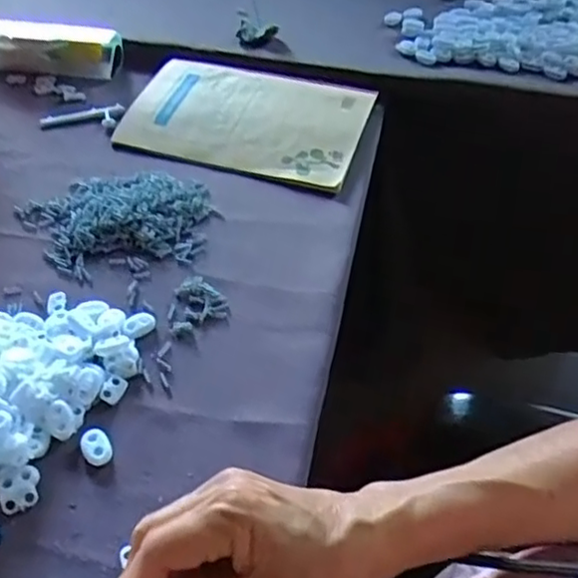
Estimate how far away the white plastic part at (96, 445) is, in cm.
37.6
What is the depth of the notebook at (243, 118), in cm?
59.1
